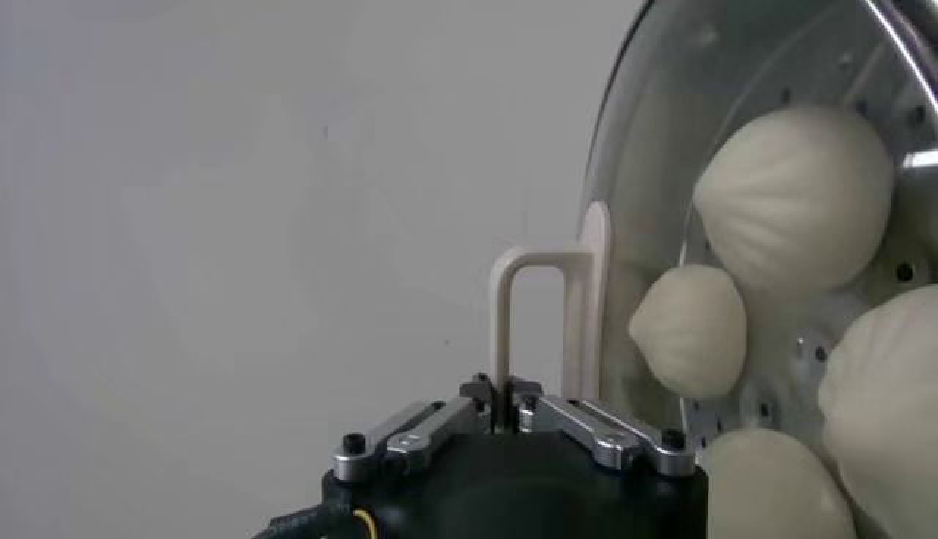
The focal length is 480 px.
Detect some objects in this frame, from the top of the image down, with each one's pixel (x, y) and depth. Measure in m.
- white steamed bun: [798, 199]; 0.171 m
- white steamed bun: [689, 327]; 0.253 m
- white steamed bun: [878, 391]; 0.119 m
- white steamed bun: [765, 484]; 0.195 m

